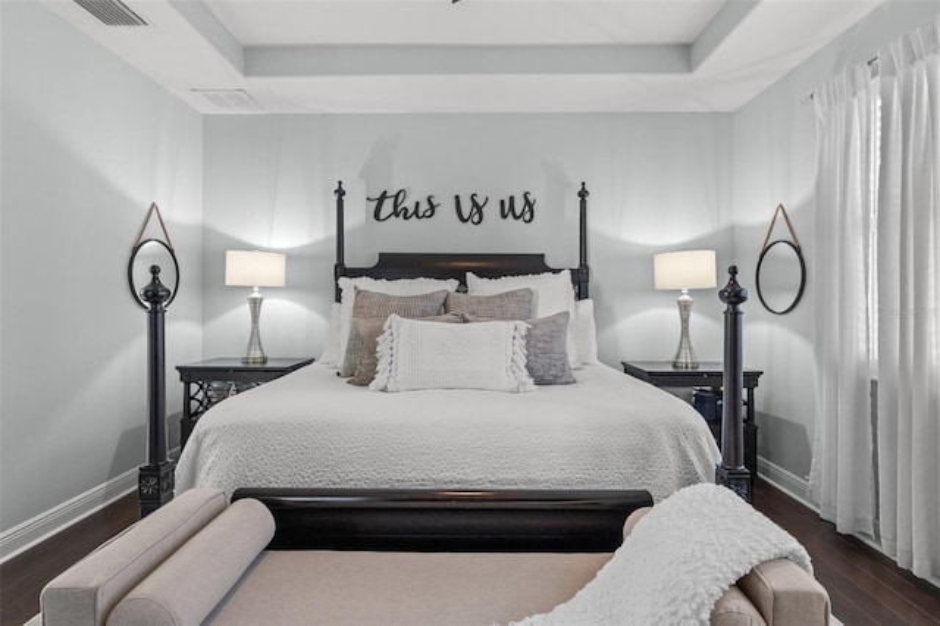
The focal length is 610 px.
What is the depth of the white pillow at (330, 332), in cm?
360.9
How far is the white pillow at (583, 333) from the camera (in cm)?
366.8
